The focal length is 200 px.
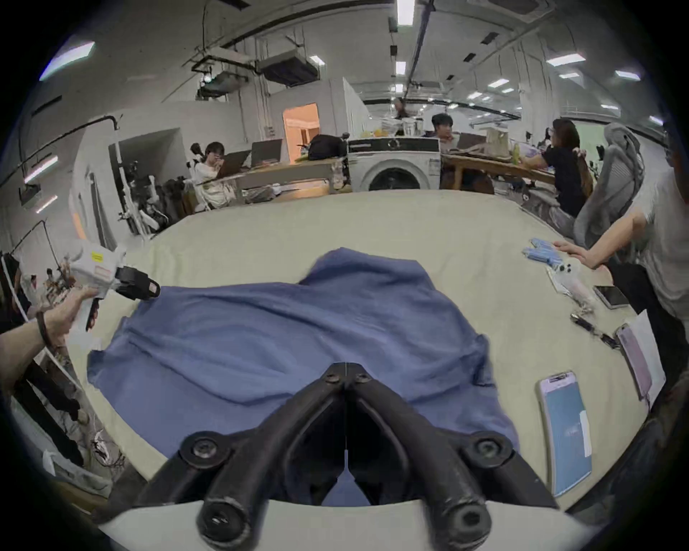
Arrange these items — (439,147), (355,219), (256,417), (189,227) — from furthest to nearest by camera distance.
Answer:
1. (439,147)
2. (189,227)
3. (355,219)
4. (256,417)

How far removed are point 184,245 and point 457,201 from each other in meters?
1.110

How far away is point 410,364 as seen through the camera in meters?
0.178

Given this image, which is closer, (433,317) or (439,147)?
(433,317)

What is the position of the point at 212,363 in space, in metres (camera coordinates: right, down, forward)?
(-0.151, 0.102, 0.189)

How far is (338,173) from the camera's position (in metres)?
1.250

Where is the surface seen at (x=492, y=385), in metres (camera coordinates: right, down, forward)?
(0.146, 0.109, 0.148)

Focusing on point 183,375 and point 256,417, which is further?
point 183,375

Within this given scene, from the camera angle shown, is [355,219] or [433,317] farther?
[355,219]

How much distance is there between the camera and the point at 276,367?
0.629 feet

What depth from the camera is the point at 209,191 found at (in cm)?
160.4

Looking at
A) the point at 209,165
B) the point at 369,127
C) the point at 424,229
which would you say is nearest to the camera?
the point at 424,229

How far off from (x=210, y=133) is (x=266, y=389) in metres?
6.168

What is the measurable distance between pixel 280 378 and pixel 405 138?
1331mm

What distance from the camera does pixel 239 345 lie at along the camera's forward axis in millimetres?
209

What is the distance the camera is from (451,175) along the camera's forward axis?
3.795 ft

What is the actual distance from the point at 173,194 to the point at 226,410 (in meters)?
5.286

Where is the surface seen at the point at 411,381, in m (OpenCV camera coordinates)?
(0.061, 0.097, 0.166)

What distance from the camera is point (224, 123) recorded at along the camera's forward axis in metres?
3.974

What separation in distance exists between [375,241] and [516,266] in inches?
12.59

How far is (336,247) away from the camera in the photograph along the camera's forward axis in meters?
0.451

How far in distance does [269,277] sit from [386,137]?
3.822ft

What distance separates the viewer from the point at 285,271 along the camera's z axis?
1.282 ft
